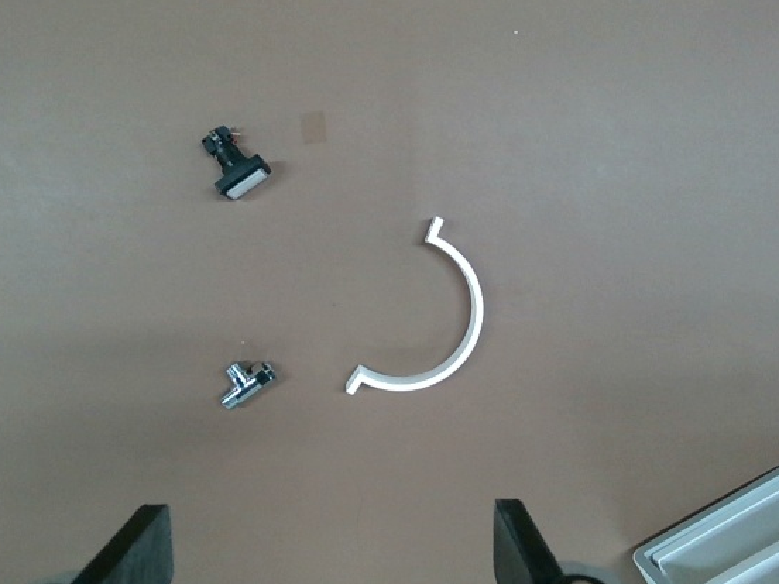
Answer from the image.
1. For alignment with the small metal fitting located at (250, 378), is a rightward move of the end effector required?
No
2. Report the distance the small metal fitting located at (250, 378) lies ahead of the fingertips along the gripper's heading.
37.7 cm forward.
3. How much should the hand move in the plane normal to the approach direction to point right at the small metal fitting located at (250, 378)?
10.9 cm left / 4.1 cm down.
